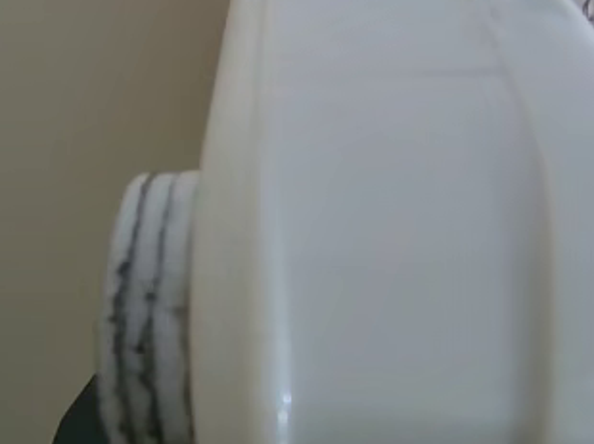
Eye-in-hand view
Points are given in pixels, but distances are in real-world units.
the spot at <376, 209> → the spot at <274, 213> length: 0.8 centimetres
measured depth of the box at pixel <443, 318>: 5.9 centimetres
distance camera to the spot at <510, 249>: 6.1 centimetres
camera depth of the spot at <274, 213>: 6.1 centimetres
